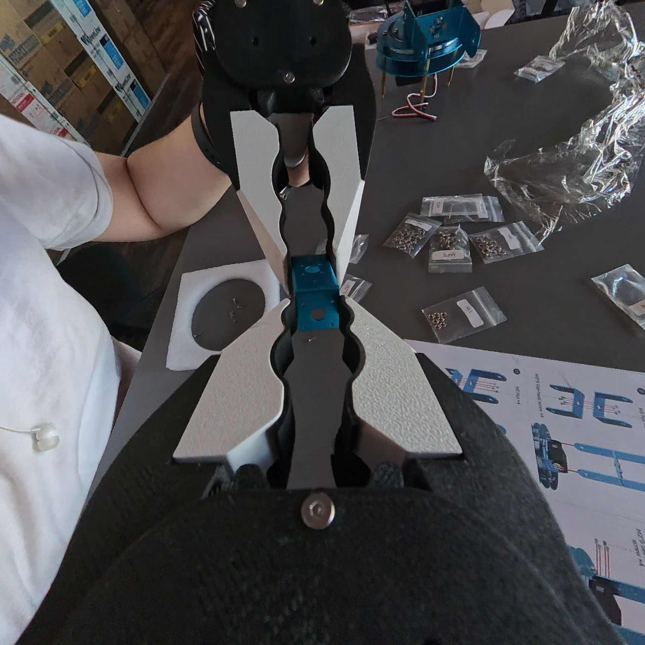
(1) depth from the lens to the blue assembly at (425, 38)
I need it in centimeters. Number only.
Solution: 28.8
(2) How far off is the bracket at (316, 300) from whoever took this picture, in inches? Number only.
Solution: 5.4
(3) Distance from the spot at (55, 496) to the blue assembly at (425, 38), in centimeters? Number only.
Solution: 55.1
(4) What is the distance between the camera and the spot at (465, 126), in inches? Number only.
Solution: 14.7
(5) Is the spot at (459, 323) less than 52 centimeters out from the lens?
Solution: yes
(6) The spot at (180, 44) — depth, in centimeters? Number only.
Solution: 356.3
